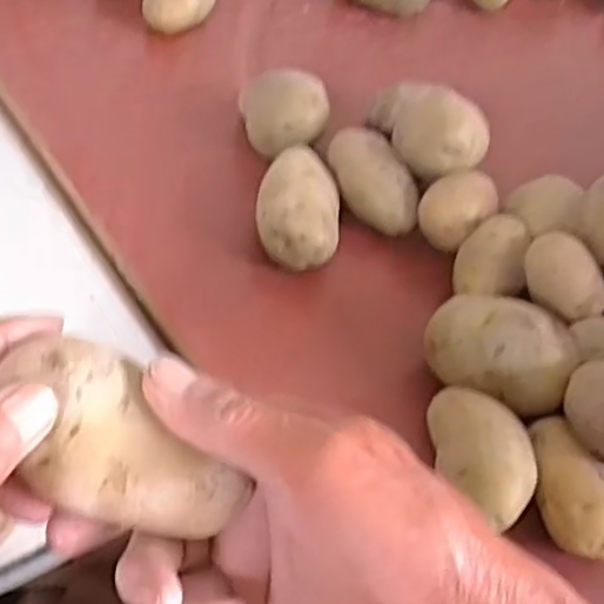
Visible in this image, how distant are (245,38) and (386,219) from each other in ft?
0.781

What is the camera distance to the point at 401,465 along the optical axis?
0.870 feet

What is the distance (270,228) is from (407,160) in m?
0.115

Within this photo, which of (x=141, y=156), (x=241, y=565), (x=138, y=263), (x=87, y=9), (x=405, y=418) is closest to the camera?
(x=241, y=565)

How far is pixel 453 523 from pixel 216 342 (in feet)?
0.903

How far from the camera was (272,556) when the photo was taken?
0.293 m

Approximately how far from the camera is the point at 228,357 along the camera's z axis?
0.504 meters

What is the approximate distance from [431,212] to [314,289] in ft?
0.304

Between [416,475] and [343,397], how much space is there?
0.229 metres

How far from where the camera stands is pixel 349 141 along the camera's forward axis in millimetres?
575

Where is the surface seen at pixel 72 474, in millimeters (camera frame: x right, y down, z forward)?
(-76, 57, 268)

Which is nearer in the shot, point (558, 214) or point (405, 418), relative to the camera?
point (405, 418)

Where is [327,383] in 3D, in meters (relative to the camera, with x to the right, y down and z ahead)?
(0.015, 0.049, 0.500)

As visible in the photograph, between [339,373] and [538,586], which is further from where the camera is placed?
[339,373]

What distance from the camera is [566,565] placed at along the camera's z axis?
44.8 centimetres

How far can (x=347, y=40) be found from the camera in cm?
72.3

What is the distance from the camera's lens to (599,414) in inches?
17.01

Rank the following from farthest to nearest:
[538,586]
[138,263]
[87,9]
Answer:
1. [87,9]
2. [138,263]
3. [538,586]

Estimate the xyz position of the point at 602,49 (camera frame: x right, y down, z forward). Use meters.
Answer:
(0.272, -0.228, 0.800)

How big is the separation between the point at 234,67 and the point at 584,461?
420mm

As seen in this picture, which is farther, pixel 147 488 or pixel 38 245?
pixel 38 245

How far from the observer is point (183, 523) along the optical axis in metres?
0.274

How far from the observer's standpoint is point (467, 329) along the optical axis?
480 millimetres
